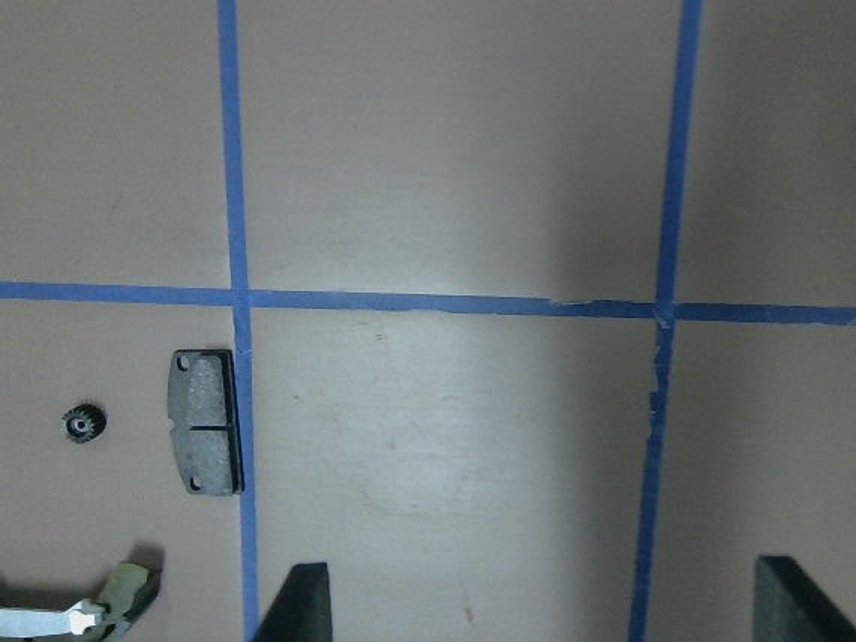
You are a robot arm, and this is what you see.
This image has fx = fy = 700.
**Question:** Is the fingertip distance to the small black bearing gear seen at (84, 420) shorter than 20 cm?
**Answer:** nope

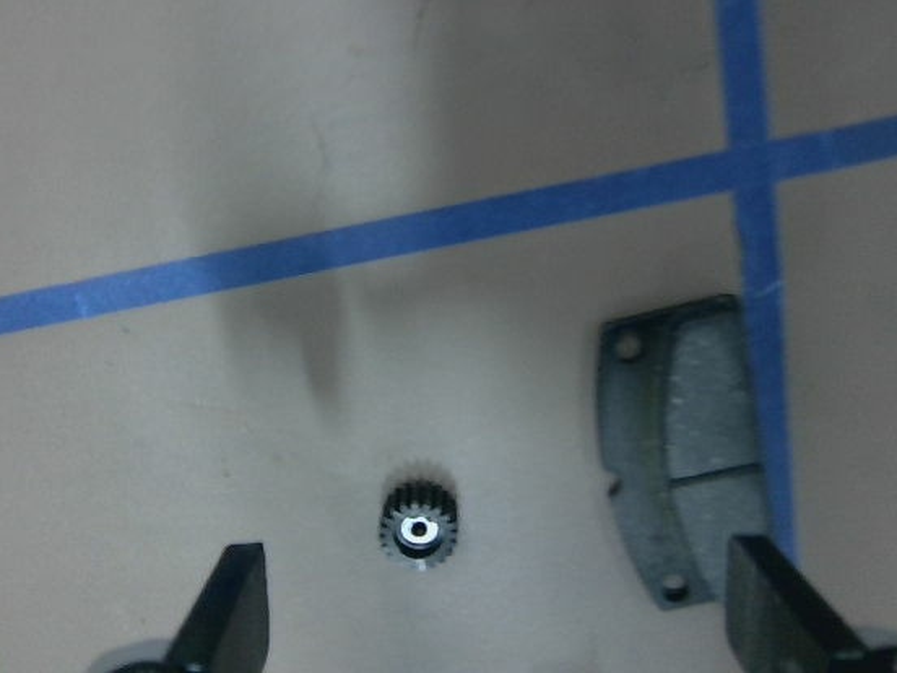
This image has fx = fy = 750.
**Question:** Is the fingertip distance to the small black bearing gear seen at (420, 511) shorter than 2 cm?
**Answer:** nope

